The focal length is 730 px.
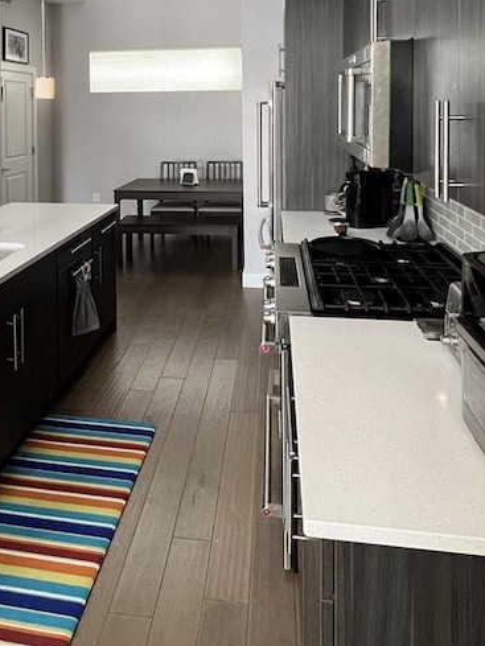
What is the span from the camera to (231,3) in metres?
7.89

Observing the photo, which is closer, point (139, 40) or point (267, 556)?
point (267, 556)

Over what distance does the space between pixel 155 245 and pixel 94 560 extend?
20.0 feet

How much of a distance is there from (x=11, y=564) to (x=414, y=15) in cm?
204

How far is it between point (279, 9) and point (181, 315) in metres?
2.43

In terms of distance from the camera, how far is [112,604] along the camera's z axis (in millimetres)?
2132

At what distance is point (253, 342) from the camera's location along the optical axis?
15.2 feet

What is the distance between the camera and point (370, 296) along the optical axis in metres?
2.23

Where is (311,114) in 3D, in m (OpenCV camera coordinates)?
(0.43, -1.33, 4.55)

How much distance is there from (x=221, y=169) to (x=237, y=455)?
5.75 meters

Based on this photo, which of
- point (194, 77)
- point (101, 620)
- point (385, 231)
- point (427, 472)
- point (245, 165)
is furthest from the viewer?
point (194, 77)

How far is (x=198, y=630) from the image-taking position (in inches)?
80.4

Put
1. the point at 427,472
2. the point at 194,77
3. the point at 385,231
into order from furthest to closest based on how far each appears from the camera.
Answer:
1. the point at 194,77
2. the point at 385,231
3. the point at 427,472

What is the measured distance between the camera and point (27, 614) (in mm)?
2056

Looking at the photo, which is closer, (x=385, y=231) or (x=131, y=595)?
(x=131, y=595)

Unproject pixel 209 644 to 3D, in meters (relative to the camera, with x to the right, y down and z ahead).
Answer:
(-0.09, 0.84, 1.99)

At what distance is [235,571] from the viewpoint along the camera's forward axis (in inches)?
91.0

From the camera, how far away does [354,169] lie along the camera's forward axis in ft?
13.7

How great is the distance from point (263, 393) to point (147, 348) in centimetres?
101

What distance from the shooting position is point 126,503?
2.68 metres

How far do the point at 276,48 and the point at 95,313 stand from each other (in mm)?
2850

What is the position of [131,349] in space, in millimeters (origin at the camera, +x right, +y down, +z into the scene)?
(-682, 157, 4442)

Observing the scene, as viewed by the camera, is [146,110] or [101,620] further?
[146,110]
